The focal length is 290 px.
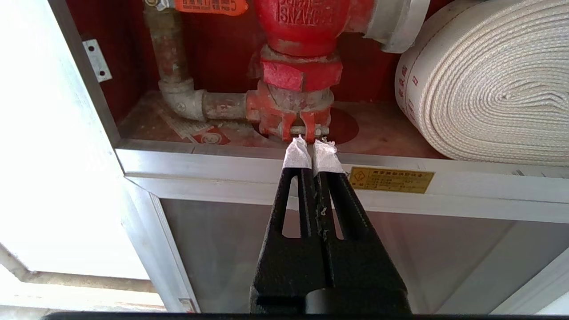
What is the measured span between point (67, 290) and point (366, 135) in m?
1.178

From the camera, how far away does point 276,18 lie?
0.263 m

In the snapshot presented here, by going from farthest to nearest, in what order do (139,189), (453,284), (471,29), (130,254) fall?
(130,254)
(453,284)
(139,189)
(471,29)

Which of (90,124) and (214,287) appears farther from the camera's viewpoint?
(214,287)

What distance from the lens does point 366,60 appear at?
399 millimetres

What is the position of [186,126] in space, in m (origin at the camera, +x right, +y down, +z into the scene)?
(-0.135, -0.047, 0.387)

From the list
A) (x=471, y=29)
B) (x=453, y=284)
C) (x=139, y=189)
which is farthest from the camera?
(x=453, y=284)

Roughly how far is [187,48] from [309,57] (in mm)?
151

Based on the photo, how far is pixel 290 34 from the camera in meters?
0.273

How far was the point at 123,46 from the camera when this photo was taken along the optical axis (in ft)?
1.192

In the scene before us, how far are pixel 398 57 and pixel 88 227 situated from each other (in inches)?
34.55

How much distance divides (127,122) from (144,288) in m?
0.824

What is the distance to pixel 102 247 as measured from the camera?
0.864 meters

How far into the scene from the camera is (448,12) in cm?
30.6

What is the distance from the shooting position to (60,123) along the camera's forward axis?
0.572 meters

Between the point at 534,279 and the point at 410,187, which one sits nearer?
the point at 410,187

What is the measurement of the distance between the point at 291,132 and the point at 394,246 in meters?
0.225

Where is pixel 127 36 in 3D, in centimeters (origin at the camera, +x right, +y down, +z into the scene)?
(-20.7, -16.1, 37.0)

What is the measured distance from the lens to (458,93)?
297 millimetres

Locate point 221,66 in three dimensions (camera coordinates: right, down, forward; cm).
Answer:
(-9.7, -13.9, 42.2)

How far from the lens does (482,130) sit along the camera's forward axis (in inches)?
12.60

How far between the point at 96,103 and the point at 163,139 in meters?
0.088

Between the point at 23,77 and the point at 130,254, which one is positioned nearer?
the point at 23,77
